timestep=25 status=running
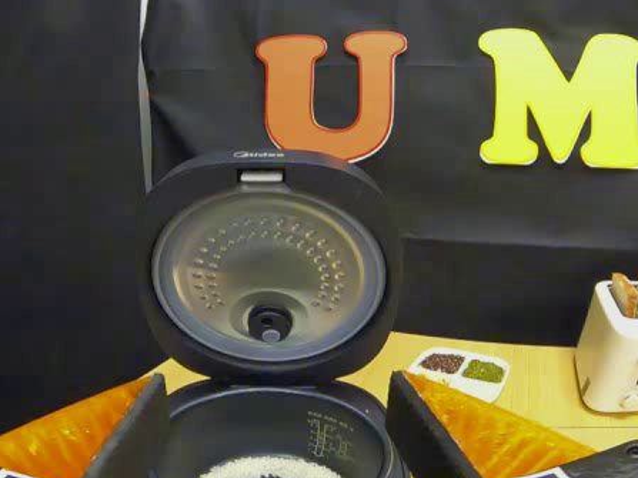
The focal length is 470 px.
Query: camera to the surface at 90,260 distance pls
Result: Somewhere near 911 mm.
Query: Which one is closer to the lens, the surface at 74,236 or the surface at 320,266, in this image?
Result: Pretty sure it's the surface at 320,266.
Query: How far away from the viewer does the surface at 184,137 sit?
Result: Maybe 928 mm.
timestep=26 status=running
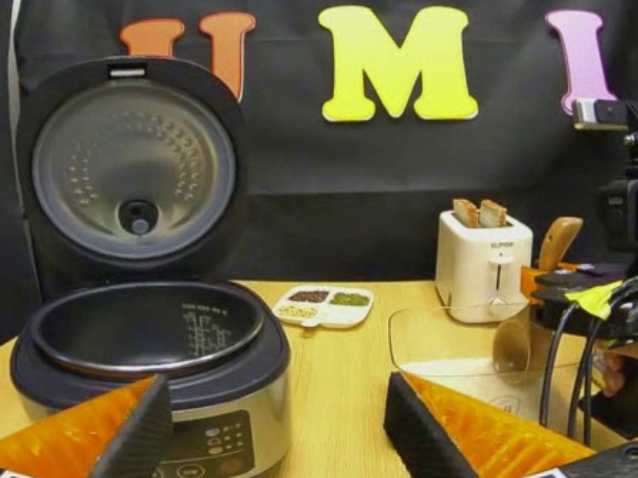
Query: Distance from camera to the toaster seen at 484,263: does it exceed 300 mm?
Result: Yes.
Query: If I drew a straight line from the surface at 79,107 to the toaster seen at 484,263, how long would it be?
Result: roughly 542 mm
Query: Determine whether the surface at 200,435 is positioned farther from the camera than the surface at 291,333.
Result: No.
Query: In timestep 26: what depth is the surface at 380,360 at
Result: Close to 561 mm.
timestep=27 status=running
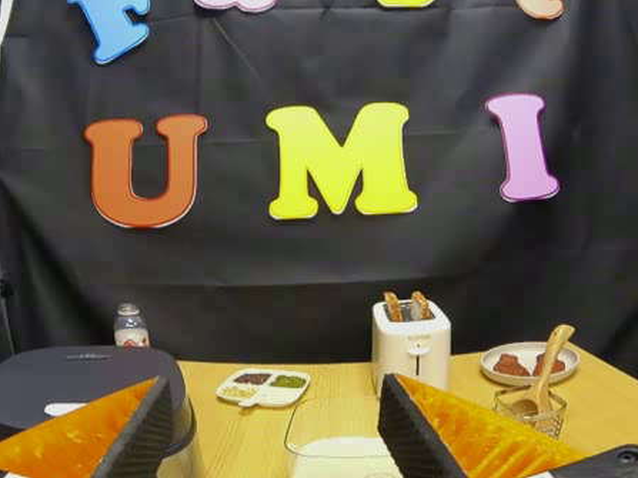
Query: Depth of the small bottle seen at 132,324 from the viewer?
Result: 767 mm from the camera.
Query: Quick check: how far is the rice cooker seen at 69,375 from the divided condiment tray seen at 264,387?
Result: Best guess: 438 mm.
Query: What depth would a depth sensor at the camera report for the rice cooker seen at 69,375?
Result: The rice cooker seen at 69,375 sits about 400 mm away.
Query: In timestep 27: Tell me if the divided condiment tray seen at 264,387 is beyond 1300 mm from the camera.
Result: No.
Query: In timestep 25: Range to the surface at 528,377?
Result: Close to 638 mm.
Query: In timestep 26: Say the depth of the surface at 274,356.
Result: The surface at 274,356 sits about 327 mm away.
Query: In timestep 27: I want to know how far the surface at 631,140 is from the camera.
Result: I'd estimate 898 mm.
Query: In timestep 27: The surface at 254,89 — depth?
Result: Somewhere near 998 mm.
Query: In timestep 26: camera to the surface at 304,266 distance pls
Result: Around 972 mm.
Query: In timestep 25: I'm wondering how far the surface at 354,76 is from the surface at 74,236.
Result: About 690 mm, straight-line.
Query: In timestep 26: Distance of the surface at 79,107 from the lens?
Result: Its depth is about 341 mm.
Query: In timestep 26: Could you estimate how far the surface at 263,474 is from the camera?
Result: I'd estimate 346 mm.
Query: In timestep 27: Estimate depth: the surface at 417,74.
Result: That's 989 mm.
